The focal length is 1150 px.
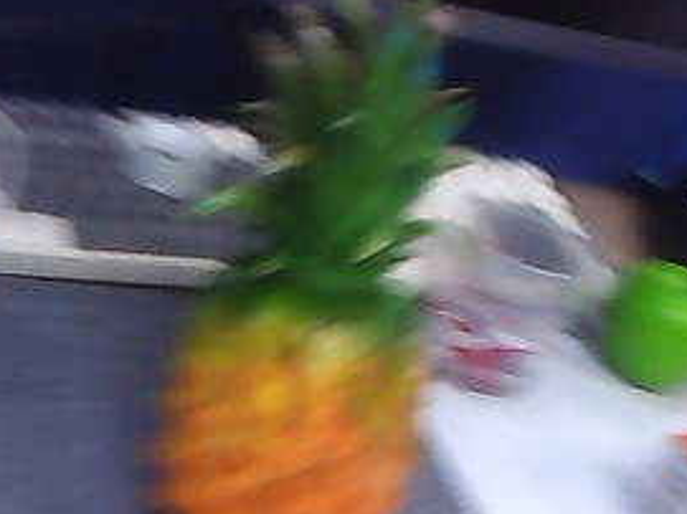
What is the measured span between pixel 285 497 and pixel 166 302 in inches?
8.55

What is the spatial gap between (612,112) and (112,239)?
17.79 inches

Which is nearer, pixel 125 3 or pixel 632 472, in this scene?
pixel 632 472

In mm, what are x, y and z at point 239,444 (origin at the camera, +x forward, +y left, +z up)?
(409, 37, -68)

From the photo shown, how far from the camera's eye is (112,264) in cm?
61.6

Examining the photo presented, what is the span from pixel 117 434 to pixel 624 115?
0.56 m

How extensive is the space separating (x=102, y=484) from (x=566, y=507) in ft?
0.84

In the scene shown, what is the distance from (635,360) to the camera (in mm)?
729

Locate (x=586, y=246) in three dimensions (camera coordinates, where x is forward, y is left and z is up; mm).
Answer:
(794, -166, 6)

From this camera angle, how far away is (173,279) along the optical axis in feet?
2.08

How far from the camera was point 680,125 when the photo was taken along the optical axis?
3.105 ft

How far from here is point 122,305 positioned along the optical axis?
59.1 centimetres

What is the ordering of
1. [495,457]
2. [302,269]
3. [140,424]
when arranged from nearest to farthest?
[302,269]
[140,424]
[495,457]

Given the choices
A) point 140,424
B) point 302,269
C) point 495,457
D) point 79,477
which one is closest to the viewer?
point 302,269

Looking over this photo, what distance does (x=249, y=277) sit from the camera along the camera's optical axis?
1.360 ft

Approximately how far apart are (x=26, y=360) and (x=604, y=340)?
1.324 feet

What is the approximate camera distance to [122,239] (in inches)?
24.76

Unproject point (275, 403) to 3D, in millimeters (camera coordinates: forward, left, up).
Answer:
(403, 24, -52)

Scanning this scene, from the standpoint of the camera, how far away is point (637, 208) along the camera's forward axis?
93.8 centimetres

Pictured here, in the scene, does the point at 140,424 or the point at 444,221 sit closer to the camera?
the point at 140,424

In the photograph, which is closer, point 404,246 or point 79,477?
point 404,246

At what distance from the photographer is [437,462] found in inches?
22.16

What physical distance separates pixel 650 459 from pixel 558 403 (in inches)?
2.45
